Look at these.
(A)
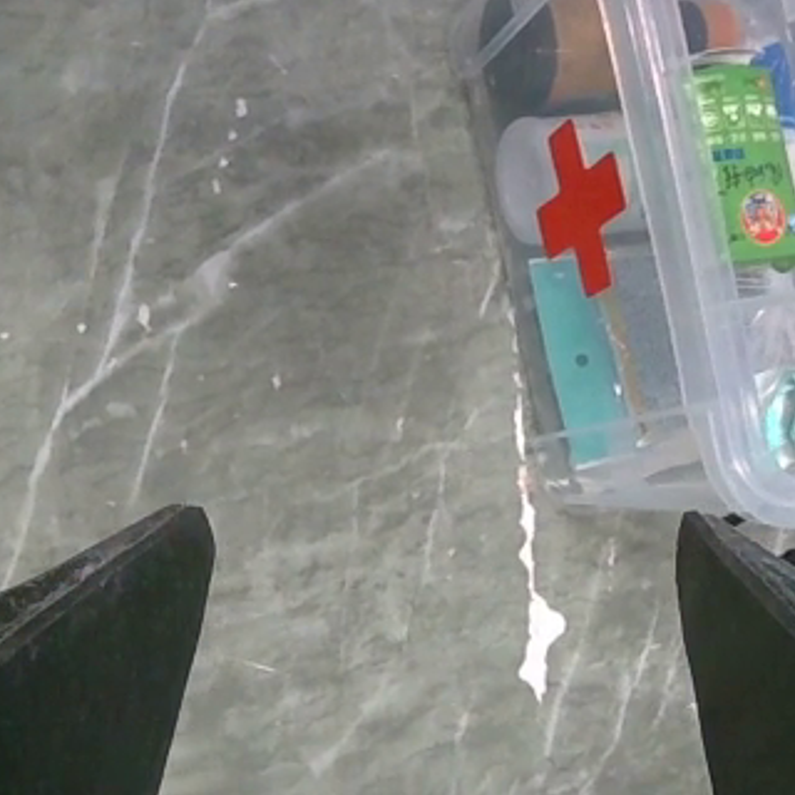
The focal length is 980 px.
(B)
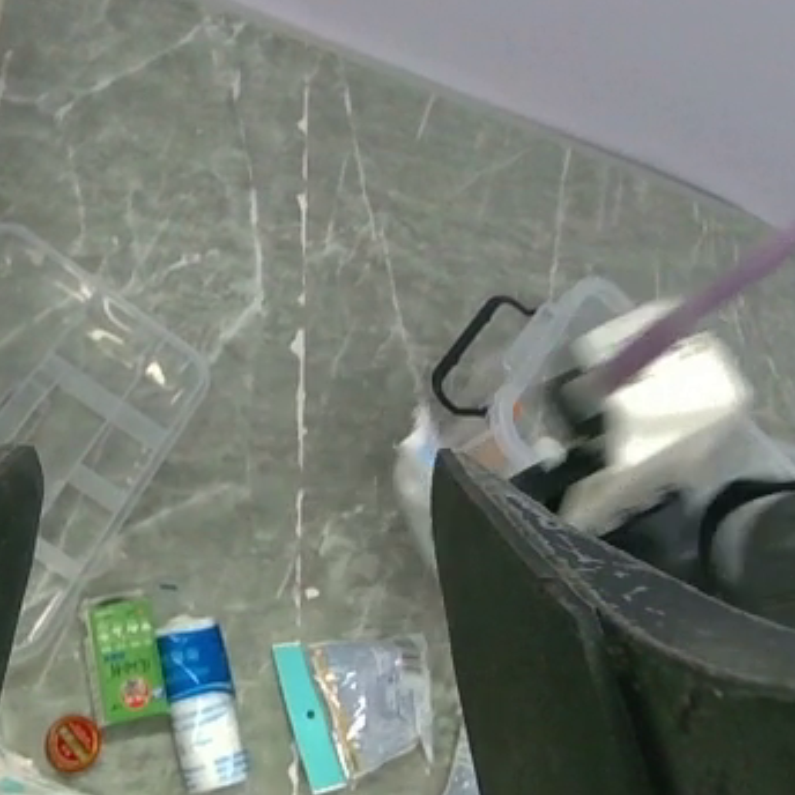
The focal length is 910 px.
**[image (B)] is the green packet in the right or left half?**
Left.

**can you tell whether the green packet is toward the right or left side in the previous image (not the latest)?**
Right.

